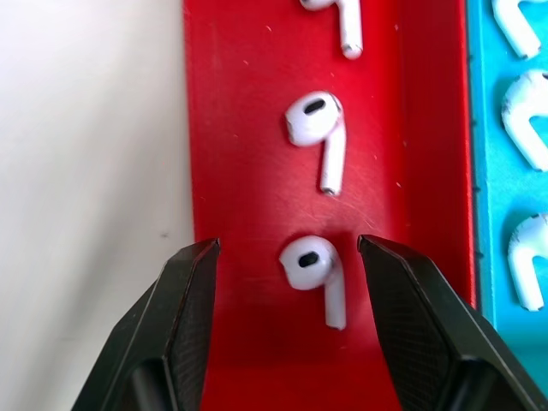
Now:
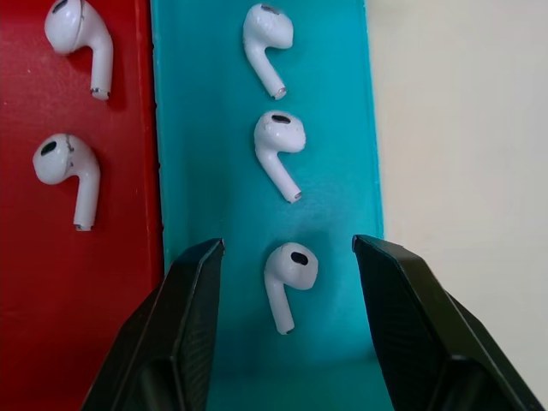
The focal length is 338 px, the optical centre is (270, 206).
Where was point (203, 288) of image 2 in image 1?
on the gripper
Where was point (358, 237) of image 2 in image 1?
on the gripper
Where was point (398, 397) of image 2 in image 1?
on the gripper
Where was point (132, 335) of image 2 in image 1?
on the gripper
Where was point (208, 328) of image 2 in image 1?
on the gripper
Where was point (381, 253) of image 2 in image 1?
on the gripper
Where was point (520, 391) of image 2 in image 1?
on the gripper
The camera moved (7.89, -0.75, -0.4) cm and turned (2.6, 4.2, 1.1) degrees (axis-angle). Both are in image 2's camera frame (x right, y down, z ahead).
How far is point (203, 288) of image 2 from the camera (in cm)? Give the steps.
Same point in image 1: it moves with the camera, so can't triangulate
Depth by eye ≈ 7.5 cm
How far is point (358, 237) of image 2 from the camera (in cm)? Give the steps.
Same point in image 1: it moves with the camera, so can't triangulate
Depth by eye ≈ 10.8 cm
